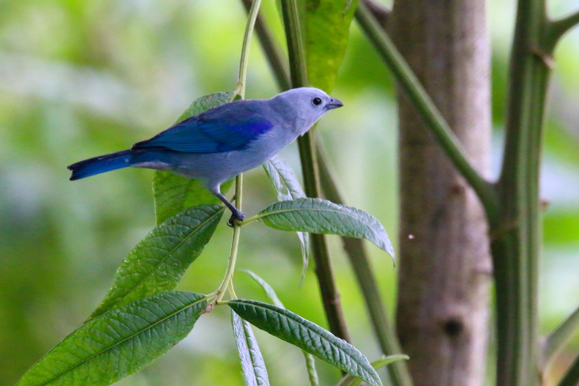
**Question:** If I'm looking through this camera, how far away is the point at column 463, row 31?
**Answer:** 60.4 centimetres

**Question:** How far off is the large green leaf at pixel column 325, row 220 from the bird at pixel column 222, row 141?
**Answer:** 14.7 centimetres

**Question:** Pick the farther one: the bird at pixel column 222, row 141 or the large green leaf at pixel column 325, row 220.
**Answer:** the bird

